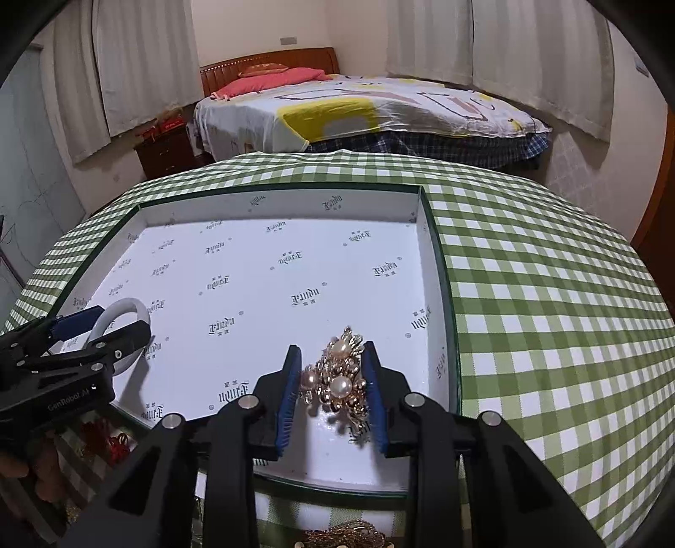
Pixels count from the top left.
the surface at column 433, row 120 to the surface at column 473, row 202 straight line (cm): 47.3
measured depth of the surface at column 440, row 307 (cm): 12.8
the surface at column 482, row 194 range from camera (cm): 24.9
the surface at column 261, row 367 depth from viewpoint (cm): 13.9
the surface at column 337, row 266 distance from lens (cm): 18.7
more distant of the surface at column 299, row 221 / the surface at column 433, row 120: surface at column 433, row 120
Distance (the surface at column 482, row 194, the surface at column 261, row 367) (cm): 28.8
